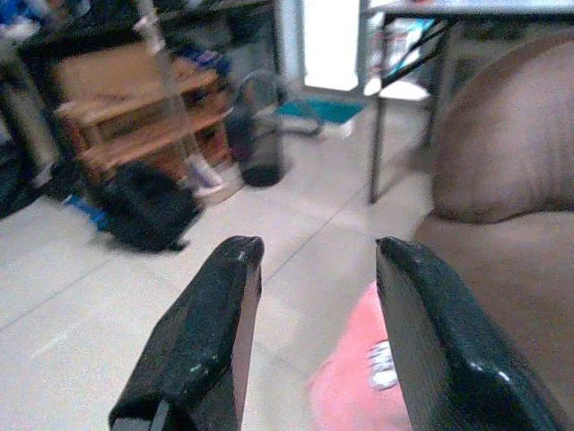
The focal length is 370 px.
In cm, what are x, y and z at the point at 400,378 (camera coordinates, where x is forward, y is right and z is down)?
(8.7, 2.6, 3.9)

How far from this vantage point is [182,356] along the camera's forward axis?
0.189ft

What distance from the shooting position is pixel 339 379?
26.61 inches

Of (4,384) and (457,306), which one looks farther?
(4,384)

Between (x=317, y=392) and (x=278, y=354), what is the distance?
227 mm

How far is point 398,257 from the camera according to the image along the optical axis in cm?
8.6

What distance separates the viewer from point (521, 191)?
0.716 meters

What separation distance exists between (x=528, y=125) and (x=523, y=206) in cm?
16.7

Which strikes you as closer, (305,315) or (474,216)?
(474,216)

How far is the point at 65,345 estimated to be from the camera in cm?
102.1

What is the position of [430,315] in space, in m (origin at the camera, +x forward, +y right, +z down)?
(0.066, 0.025, 0.018)

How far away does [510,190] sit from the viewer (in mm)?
704

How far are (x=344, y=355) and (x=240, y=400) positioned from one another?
658mm

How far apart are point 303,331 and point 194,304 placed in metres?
0.978

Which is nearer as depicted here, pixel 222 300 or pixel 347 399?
pixel 222 300

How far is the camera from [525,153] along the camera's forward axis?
2.237 feet

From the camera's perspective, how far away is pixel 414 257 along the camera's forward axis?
0.267 ft
